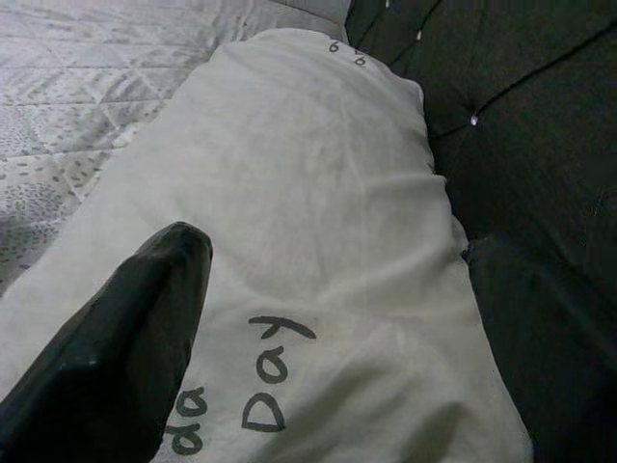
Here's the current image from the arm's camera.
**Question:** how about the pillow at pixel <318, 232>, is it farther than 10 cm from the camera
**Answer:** yes

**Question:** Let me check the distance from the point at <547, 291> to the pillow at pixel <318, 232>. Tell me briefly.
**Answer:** I'd say 18.8 cm.

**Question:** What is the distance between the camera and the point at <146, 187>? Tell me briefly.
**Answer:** Close to 28.3 cm.

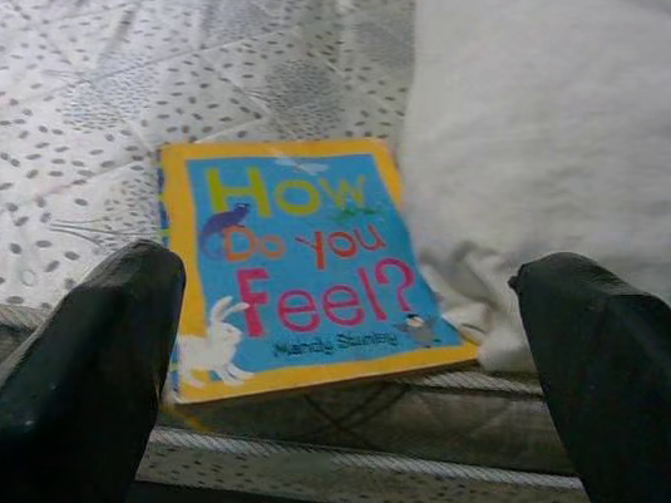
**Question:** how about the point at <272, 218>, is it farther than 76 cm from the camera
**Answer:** no

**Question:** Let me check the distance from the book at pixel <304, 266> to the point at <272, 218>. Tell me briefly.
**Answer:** I'd say 4.4 cm.

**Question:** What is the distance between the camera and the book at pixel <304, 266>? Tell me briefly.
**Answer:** Close to 31.7 cm.

